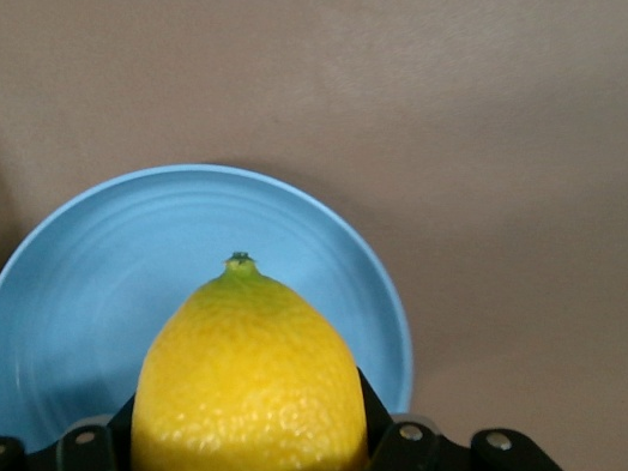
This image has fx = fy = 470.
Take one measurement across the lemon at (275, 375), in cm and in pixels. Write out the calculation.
True size ≈ 5.4 cm
Edges: (140, 375), (357, 375)
Apparent size = 357 - 140 = 217 px
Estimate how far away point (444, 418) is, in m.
0.249
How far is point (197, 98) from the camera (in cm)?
22.1
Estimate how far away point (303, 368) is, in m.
0.106
